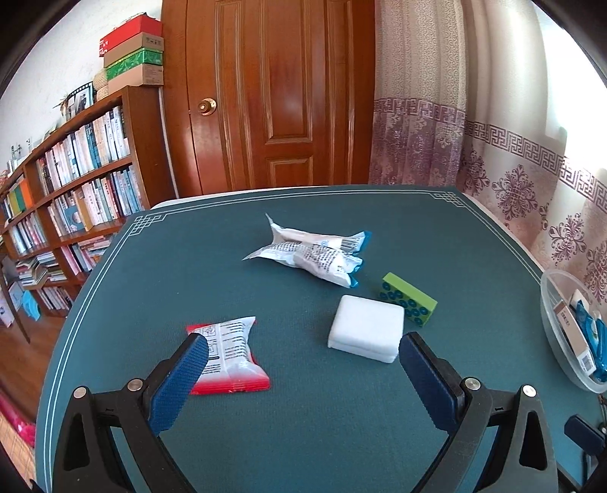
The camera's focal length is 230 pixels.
depth of the point at column 168, row 264
A rough figure will do. Tell me briefly.
=> 11 inches or so.
Can you tell if the point at column 468, row 242 is more than 5 inches away from the camera? True or false?
=> true
Camera distance of the point at column 378, row 388? A rough figure will do. Tell me briefly.
=> 7 inches from the camera.
